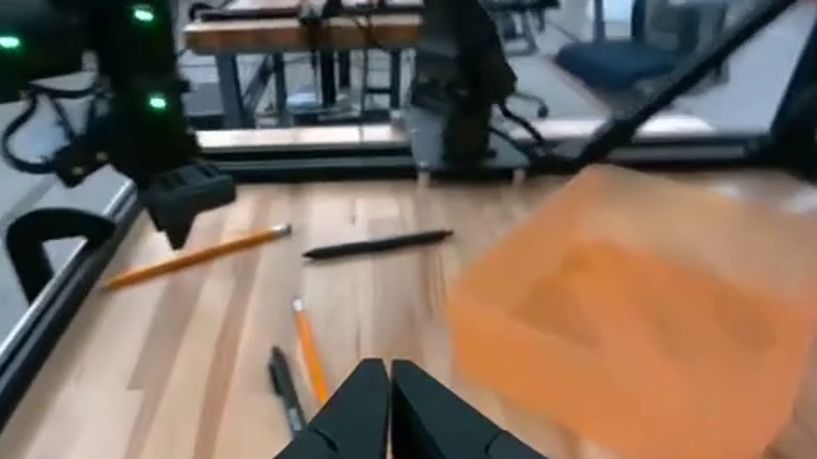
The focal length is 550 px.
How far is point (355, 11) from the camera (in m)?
1.59
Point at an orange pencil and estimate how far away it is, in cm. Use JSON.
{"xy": [140, 276], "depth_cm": 49.5}
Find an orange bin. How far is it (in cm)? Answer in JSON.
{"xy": [634, 311], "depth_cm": 42.8}
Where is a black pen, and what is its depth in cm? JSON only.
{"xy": [403, 242], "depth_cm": 52.1}
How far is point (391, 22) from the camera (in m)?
1.54
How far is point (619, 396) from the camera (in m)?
0.30
